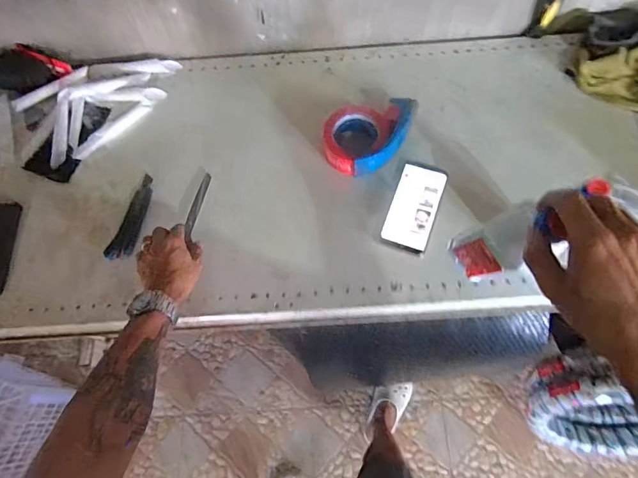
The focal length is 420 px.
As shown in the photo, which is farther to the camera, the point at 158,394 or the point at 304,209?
the point at 158,394

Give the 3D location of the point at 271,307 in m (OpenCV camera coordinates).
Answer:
(-0.074, 0.107, 0.650)

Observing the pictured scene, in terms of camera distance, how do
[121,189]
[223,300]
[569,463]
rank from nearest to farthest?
[223,300] → [121,189] → [569,463]

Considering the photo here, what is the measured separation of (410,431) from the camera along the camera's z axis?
1.24m

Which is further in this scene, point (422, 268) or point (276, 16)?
point (276, 16)

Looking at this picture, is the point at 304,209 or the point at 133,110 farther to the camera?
the point at 133,110

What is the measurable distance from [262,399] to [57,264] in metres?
0.79

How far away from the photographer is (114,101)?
79.2cm

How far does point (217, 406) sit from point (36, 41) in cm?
101.0

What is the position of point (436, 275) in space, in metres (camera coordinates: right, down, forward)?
(0.186, 0.058, 0.659)

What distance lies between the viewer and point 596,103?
766 millimetres

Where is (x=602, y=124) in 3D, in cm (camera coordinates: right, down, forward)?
(50.8, -20.6, 75.0)

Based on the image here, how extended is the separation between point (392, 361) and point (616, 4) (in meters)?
1.03

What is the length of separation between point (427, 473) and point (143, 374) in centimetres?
105.3

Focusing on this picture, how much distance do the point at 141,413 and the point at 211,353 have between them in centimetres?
86.2

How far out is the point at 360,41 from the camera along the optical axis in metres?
0.83

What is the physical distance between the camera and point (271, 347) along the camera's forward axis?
1.31m

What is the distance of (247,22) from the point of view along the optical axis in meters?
0.78

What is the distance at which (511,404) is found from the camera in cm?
122.2

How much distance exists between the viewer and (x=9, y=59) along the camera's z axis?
80.2cm

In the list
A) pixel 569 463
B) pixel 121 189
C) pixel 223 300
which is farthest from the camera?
pixel 569 463

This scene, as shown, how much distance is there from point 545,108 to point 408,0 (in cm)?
32.0

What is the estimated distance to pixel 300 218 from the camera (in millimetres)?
696
